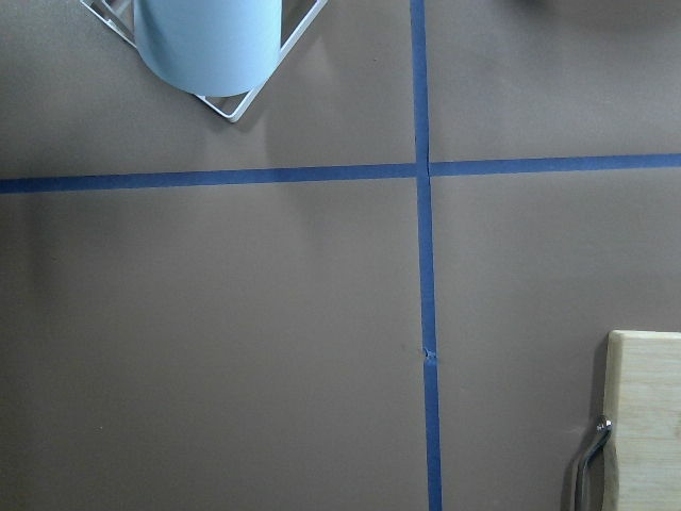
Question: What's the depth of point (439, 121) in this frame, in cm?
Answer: approximately 35.4 cm

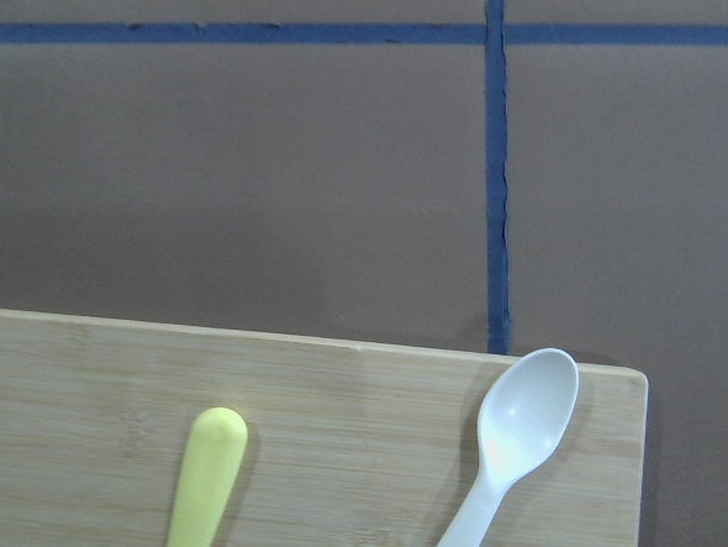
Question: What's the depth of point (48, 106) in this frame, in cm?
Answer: approximately 26.0 cm

